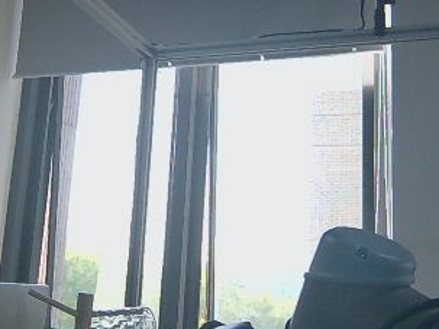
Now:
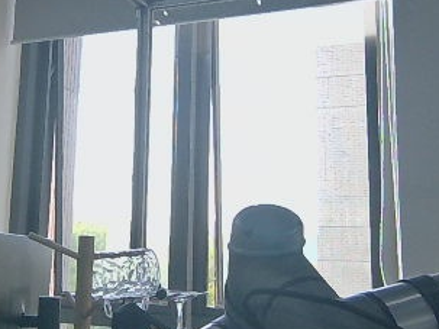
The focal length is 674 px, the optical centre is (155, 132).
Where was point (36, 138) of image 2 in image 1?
[33, 173]
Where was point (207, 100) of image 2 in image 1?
[205, 141]
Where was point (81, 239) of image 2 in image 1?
[80, 296]
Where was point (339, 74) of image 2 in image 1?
[336, 123]
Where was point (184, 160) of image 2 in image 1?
[180, 201]
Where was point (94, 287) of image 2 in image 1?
out of view
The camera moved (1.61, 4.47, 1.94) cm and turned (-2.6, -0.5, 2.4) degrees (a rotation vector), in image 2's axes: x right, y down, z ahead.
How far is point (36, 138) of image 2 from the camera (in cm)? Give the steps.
Same point in image 1: (33, 173)
Lens distortion: small
With the camera's turn undone = (33, 173) rotated by (2.6, 0.5, -2.4) degrees = (40, 147)
Shift in y = 147 - 138 = 9 px, too small to triangulate
Depth ~ 331.4 cm
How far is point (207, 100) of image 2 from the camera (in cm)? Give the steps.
Same point in image 1: (205, 141)
Lens distortion: small
With the camera's turn undone = (205, 141) rotated by (2.6, 0.5, -2.4) degrees = (211, 108)
Shift in y = 108 - 100 = 8 px, too small to triangulate
Depth ~ 306.1 cm
